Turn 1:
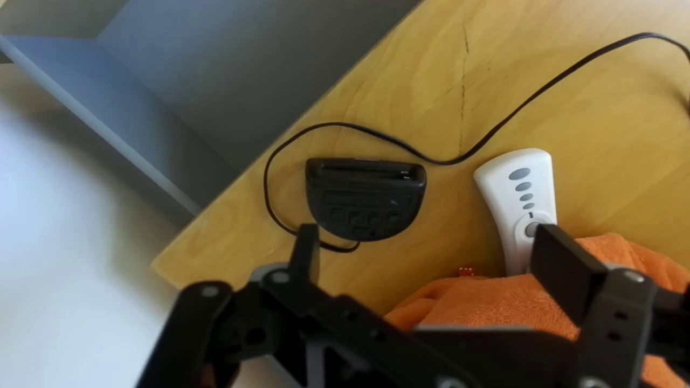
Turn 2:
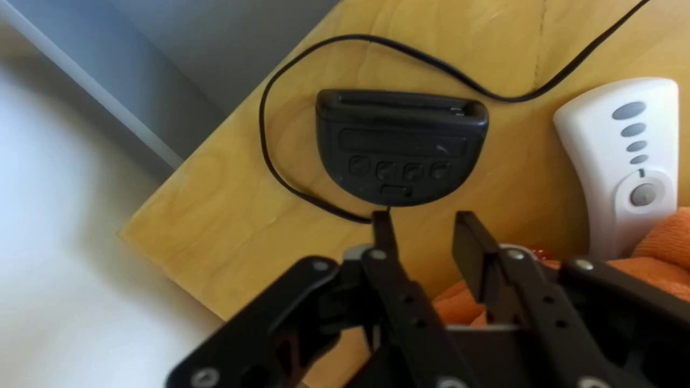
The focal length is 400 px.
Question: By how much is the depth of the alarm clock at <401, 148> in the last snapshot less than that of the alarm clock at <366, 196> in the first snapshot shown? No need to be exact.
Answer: 0.09 meters

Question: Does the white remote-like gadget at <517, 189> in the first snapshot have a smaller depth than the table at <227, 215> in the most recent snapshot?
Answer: no

